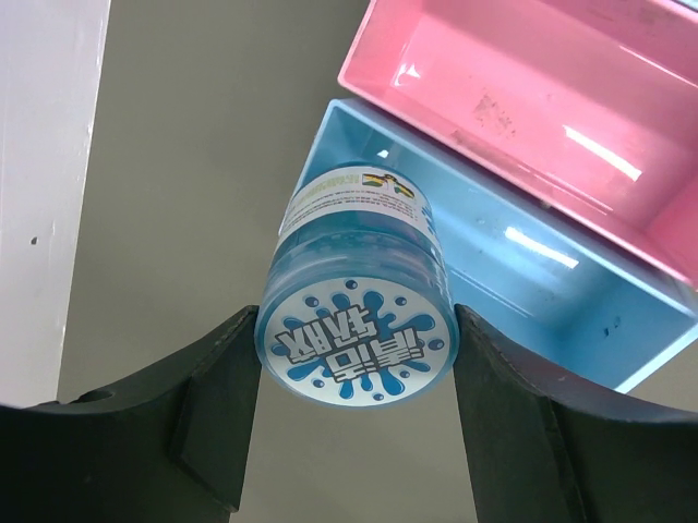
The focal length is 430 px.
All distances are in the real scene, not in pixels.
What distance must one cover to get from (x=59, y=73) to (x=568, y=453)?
0.350 m

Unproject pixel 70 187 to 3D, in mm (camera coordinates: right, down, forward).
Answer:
(-223, -58, 331)

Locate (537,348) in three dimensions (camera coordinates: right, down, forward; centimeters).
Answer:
(9.8, 4.6, 22.8)

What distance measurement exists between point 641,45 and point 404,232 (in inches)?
6.00

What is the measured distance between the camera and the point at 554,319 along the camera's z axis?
9.66 inches

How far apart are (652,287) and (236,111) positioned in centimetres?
24.8

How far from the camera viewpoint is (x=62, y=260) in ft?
1.183

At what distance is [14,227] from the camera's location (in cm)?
30.7

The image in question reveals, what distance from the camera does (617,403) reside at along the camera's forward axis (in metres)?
0.068

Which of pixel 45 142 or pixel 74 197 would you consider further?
pixel 74 197

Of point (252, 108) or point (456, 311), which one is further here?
point (252, 108)

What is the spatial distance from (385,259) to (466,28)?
0.533 ft

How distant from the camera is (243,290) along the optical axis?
319mm

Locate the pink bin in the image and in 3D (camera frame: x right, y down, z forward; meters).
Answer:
[524,87], at (0.087, -0.089, 0.217)

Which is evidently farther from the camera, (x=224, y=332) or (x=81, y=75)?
(x=81, y=75)

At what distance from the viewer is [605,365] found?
0.188m

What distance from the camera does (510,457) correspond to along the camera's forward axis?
0.284 feet

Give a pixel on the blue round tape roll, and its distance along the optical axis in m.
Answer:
(354, 327), 0.122 m

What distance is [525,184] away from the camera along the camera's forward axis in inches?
6.61
